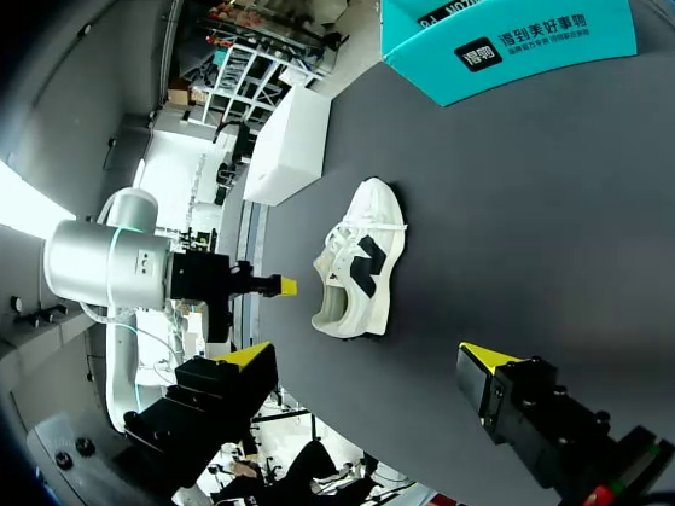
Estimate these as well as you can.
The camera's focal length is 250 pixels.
- Suppose a person claims the shoe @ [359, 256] is farther from the lens than the white shoebox. Is that person wrong or right?
- wrong
- If objects were handed over in order from the top of the image to the bottom, which of the shoe or the white shoebox would be handed over last?
- the shoe
- Suppose you tipped the photo onto its side so its top edge faced right. Which of the shoe or the white shoebox would sit nearer the right edge?
- the white shoebox
